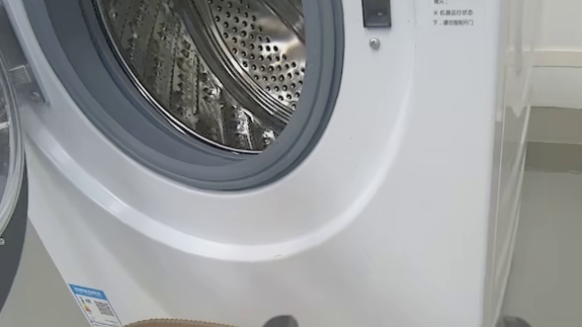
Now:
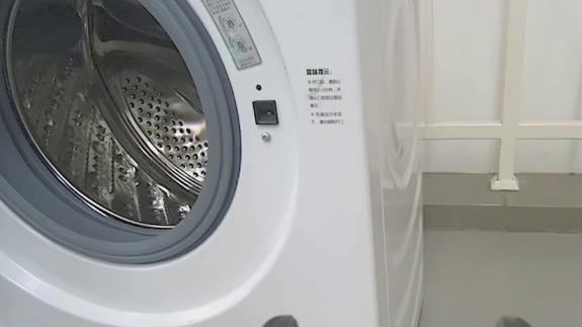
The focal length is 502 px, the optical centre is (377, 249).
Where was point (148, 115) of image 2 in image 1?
[234, 31]
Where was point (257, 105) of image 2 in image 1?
[367, 3]
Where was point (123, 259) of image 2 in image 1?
[208, 185]
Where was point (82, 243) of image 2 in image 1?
[167, 165]
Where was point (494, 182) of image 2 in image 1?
out of view
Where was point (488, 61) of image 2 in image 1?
out of view
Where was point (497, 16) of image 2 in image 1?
out of view
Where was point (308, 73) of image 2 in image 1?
out of view
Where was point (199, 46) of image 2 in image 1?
out of view
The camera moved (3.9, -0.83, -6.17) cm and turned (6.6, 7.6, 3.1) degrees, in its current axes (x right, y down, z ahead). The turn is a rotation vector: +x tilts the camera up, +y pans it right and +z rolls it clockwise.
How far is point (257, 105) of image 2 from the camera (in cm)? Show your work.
Same point in image 1: (367, 3)
Lens distortion: small
Without the rotation = (367, 3) rotated by (-6.6, -7.6, -3.1) degrees = (290, 71)
Disparity in y = 71 - 105 = -34 px
Pixels from centre = 71 - 249 = -178 px
Depth = (focal length * move down - pixels from centre * move ahead) / disparity = (502 * (-0.83) - (-178) * (-6.17)) / (-34) = (-416.66 - 1098.26) / (-34) = -1514.92 / (-34) = 44.6 cm
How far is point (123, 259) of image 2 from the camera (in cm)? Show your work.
Same point in image 1: (208, 185)
Lens distortion: small
Without the rotation = (208, 185) rotated by (-6.6, -7.6, -3.1) degrees = (130, 253)
Disparity in x = 130 - 123 = 7 px, too small to triangulate
Depth ≈ 55.3 cm
